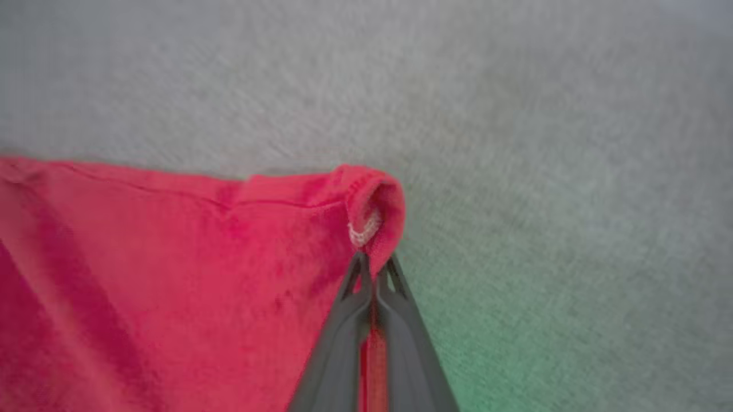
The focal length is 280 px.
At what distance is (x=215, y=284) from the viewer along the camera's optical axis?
0.117 meters

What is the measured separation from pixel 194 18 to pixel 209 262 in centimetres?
12.4

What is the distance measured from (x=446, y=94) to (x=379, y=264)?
0.082 meters

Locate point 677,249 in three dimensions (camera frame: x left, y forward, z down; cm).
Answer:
(-12.9, 11.1, 1.8)

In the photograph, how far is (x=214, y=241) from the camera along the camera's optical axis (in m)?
0.119

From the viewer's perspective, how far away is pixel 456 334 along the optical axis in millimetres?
113

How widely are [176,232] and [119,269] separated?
0.104 feet

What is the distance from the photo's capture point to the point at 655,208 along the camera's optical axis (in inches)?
4.44

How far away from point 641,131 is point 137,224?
22.5 centimetres

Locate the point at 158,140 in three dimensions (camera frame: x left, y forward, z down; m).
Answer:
(0.100, 0.133, -0.031)

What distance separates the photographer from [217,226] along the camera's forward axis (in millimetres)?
120

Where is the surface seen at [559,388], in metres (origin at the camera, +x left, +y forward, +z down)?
(-0.078, 0.109, 0.073)

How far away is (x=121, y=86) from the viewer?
5.47 inches

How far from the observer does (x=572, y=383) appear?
0.357 ft

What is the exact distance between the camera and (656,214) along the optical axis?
0.112m

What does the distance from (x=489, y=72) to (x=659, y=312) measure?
0.123m

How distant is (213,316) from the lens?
0.379 feet

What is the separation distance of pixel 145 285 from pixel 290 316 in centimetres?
6.6
